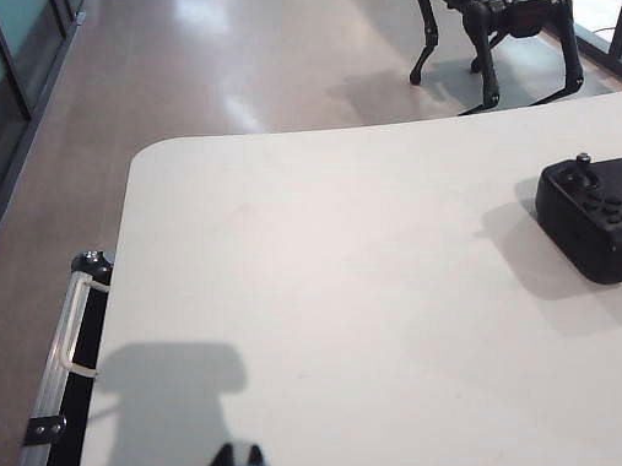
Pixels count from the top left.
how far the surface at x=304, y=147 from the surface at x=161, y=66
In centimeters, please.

It's about 220.0 centimeters.

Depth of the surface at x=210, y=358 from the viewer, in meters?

Roughly 0.362 meters from the viewpoint.

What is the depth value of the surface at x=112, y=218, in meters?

It's about 1.655 meters away.

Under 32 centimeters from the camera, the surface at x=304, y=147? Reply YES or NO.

NO.

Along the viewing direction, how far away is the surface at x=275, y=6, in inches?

Looks like 123.0 inches.

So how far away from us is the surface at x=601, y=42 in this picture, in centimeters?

229.2 centimeters from the camera.

